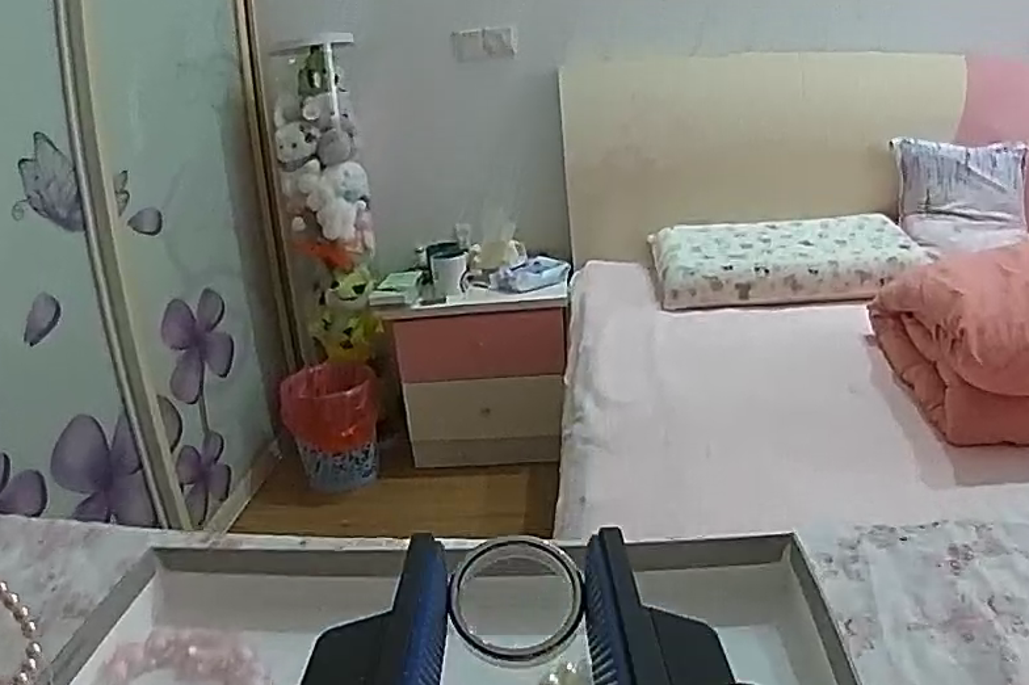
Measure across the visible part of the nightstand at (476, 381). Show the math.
True size ≈ 47.0 cm
Edges: (473, 286), (480, 464)
Size in pixels = √((480 − 473)² + (464 − 286)²) = 178 px
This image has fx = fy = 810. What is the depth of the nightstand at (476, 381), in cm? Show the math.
Depth = focal length × true size / size in pixels = 810 × 47.0 / 178 = 213.9 cm
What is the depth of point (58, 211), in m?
1.365
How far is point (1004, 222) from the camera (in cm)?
188.9
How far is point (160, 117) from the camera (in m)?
1.707
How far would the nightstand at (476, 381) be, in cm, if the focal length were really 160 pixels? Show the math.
Depth = focal length × true size / size in pixels = 160 × 47.0 / 178 = 42.2 cm
